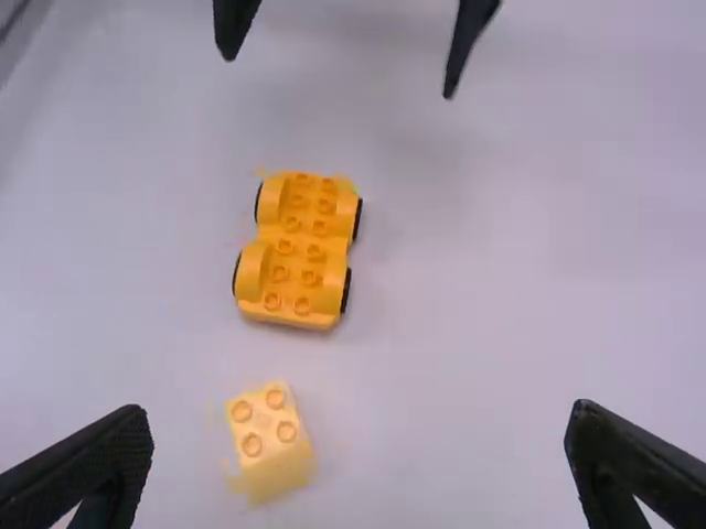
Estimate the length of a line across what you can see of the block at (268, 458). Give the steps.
Actual size ~ 5.0 cm
Opposite edges: (242, 393), (283, 495)
Size in the image = sqrt((283 - 242)**2 + (495 - 393)**2) = 110 px
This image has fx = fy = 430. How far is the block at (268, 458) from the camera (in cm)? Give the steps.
Depth = focal length * actual size / size in the image = 430 * 5.0 / 110 = 19.5 cm
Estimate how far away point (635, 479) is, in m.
0.072
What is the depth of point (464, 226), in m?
0.285
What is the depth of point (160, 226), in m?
0.261
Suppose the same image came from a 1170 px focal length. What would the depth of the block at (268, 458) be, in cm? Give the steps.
Depth = focal length * actual size / size in the image = 1170 * 5.0 / 110 = 53.2 cm
